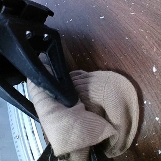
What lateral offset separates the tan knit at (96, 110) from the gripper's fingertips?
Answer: It comes to 1.8 centimeters right.
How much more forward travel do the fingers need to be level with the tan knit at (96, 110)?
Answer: It's 0.5 centimeters.
